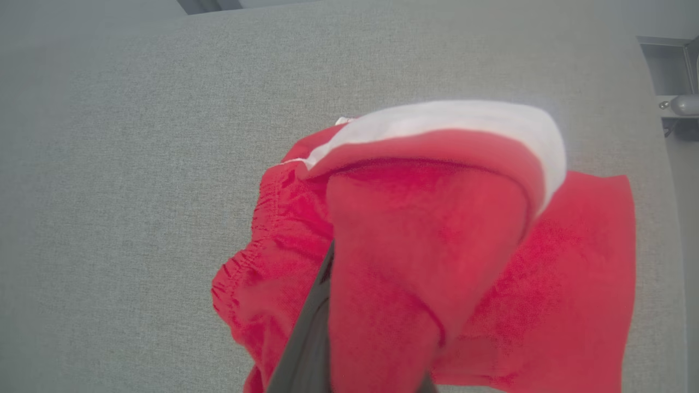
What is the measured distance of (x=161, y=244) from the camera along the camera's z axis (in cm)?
22.4

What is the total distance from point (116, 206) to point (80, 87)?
0.179 meters

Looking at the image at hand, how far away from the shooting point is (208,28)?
0.945 feet

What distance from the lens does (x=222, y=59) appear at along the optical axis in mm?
274

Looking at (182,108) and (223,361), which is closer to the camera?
(223,361)

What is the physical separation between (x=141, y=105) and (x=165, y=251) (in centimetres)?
16.2

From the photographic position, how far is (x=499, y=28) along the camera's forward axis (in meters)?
0.234

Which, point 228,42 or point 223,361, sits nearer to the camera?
point 223,361

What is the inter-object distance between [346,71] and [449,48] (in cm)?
9.4

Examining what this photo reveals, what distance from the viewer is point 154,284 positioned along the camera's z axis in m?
0.217

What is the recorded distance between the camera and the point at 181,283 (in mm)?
213

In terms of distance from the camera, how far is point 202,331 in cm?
20.4

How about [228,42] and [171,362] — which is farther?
[228,42]

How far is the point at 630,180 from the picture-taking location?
0.185 meters

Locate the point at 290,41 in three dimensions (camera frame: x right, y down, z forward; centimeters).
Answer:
(-5.6, -15.5, 26.7)

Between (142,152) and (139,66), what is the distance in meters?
0.117

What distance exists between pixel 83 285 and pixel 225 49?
262mm

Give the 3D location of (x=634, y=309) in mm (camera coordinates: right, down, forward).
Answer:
(189, 75, 162)

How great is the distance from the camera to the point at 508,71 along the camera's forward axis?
21.8cm

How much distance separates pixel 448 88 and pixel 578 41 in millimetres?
124

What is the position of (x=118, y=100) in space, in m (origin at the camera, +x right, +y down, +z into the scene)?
(-0.245, -0.102, 0.280)
